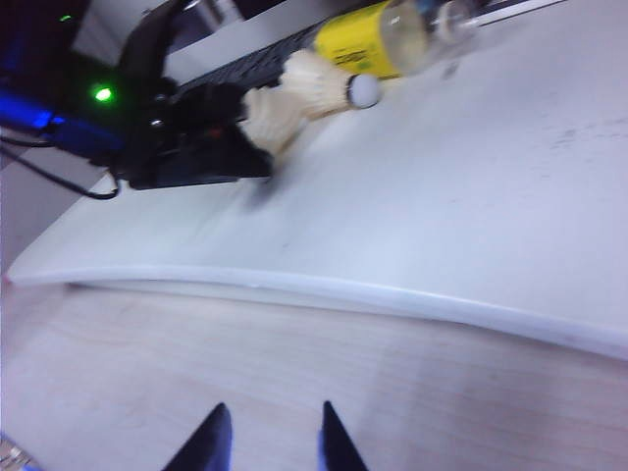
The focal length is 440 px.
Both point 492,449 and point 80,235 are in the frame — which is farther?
point 80,235

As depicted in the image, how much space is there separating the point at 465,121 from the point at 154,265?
263 mm

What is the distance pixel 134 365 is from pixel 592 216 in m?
0.35

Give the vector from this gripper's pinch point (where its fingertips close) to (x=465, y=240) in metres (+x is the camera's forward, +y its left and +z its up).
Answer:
(0.123, -0.080, 0.034)

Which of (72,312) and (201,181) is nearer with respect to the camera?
(201,181)

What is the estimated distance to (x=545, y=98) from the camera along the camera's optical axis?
0.896ft

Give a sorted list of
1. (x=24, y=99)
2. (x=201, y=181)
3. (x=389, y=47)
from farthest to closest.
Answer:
1. (x=389, y=47)
2. (x=201, y=181)
3. (x=24, y=99)

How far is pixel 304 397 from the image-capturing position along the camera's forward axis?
0.27m

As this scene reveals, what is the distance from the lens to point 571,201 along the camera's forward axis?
8.06 inches

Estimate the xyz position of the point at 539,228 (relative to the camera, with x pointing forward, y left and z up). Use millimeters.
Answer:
(203, -99, 3)

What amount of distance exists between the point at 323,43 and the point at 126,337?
1.094ft

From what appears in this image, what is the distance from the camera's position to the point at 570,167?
0.724 ft

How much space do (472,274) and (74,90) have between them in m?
0.23

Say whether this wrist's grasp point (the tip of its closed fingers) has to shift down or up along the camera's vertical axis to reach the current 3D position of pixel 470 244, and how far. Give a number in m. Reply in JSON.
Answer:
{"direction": "up", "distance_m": 0.032}

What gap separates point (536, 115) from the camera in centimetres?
26.5

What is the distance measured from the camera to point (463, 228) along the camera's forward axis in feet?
0.74

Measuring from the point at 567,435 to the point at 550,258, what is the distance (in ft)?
0.25

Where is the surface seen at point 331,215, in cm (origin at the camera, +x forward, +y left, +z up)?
(29.4, -0.8, 1.2)

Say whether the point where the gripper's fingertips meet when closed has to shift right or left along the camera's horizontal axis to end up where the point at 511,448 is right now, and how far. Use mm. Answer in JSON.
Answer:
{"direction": "right", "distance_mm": 93}

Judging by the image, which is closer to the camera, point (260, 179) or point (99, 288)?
point (260, 179)

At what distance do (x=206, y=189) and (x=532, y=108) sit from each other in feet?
0.95

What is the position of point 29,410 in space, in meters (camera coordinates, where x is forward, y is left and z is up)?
(0.402, 0.261, -0.159)

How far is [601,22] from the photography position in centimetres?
30.6

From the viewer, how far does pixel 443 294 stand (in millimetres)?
201

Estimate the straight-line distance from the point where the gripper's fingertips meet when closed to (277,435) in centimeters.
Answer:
18.4

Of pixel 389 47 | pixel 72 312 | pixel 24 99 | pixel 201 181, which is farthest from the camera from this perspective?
pixel 72 312

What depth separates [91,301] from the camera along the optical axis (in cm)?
50.8
